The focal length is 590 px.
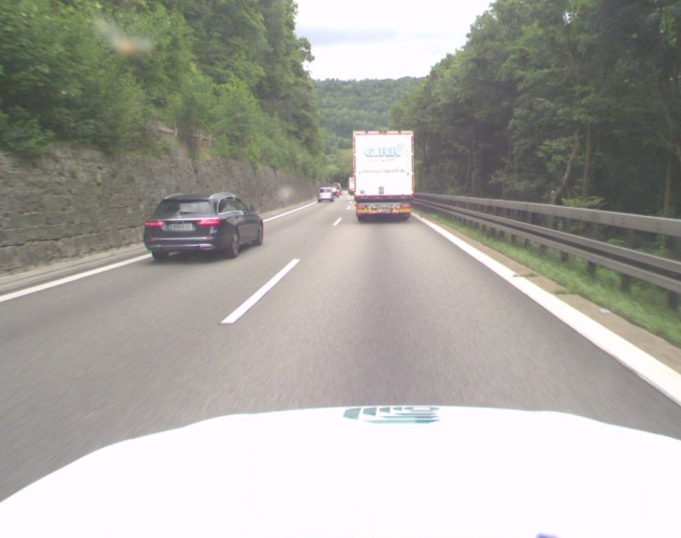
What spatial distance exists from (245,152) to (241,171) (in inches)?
165

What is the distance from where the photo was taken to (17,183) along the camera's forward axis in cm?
1202

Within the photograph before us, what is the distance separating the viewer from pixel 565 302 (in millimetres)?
7744

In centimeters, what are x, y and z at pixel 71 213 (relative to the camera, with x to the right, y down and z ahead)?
(-606, -131, 1382)

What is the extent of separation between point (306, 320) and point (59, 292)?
4885 mm

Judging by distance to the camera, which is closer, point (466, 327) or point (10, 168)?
point (466, 327)

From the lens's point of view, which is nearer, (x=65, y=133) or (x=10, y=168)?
(x=10, y=168)

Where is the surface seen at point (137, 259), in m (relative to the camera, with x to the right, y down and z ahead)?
(-3.80, -0.23, 11.60)

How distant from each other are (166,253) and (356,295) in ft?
15.1

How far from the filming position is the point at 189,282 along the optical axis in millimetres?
10484

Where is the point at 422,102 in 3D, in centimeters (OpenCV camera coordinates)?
(866, -1704, 5895)

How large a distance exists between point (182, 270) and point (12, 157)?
13.1ft

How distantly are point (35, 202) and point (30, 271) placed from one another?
61.9 inches

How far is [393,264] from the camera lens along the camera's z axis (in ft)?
39.2

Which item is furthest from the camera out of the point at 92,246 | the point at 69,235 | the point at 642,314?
the point at 92,246

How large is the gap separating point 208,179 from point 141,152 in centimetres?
620

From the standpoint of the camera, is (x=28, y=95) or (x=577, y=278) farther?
(x=28, y=95)

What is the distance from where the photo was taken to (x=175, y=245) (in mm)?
11464

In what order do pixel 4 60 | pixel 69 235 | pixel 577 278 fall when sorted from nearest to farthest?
1. pixel 577 278
2. pixel 4 60
3. pixel 69 235

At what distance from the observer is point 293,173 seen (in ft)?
193

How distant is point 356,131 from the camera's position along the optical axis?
23832 millimetres

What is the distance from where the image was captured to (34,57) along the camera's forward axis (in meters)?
11.9

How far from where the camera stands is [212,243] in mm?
11839
